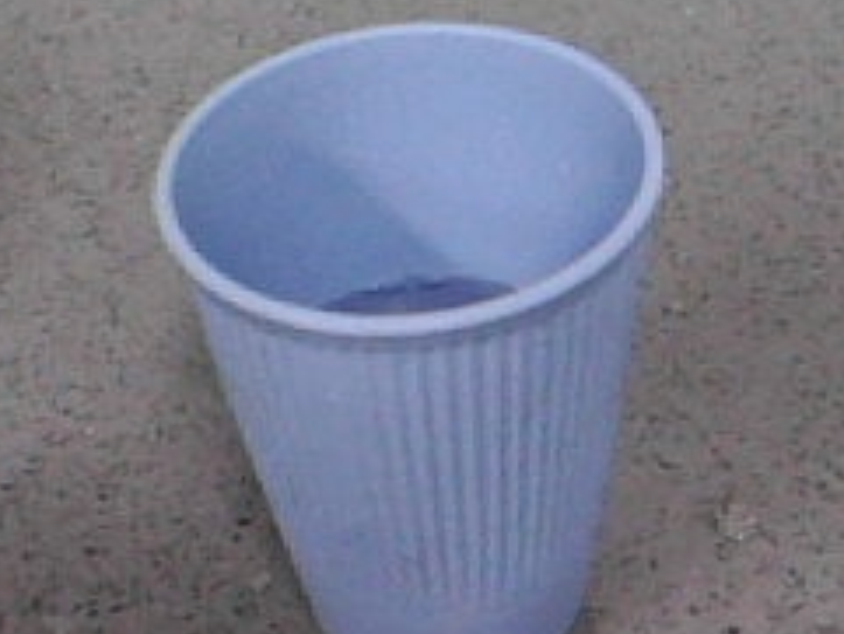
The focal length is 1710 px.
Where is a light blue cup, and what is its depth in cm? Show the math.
Location: (407, 208)
Endpoints: (328, 633), (437, 26)
Size in the image = √((437 − 328)² + (633 − 26)²) = 617 px
Physical size ≈ 11.5 cm
Distance = focal length × physical size / size in the image = 1710 × 11.5 / 617 = 31.9 cm
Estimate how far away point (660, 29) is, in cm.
49.0
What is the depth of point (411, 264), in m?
0.334
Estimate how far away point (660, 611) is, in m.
0.340
